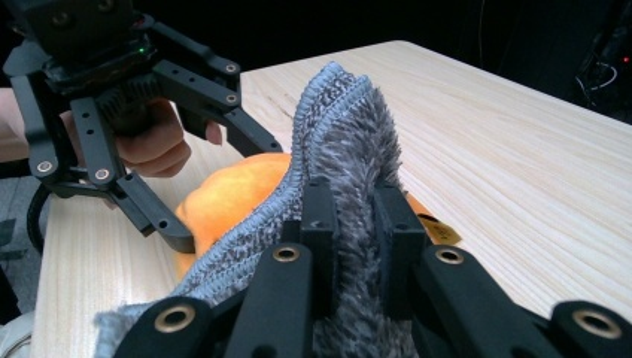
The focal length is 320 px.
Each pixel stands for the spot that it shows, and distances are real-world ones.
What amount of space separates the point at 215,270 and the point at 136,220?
0.060 metres

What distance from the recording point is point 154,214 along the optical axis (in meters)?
0.128

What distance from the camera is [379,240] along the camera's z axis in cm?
8.2

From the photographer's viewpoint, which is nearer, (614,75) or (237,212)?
(237,212)

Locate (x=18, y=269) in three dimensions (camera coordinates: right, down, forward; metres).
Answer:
(-0.961, 0.290, 1.044)

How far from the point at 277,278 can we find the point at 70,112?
164mm

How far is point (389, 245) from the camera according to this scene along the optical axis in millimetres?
72

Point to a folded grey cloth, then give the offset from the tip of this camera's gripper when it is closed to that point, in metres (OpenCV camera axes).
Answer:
[336,142], offset (-0.003, -0.019, -0.023)

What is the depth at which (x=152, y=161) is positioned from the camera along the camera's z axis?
8.50 inches

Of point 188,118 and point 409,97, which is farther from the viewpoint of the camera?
point 409,97

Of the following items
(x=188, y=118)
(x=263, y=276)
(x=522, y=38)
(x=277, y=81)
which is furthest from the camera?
(x=522, y=38)

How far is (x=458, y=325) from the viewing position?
0.169 ft

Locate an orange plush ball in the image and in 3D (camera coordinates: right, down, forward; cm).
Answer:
[231,188], at (-3.5, 0.4, 13.6)

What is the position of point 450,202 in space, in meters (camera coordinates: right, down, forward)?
(0.121, 0.020, 0.286)

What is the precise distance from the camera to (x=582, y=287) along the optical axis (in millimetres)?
219

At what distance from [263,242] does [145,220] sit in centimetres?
6.6

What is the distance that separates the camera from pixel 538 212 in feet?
0.899

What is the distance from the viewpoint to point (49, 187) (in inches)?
5.34
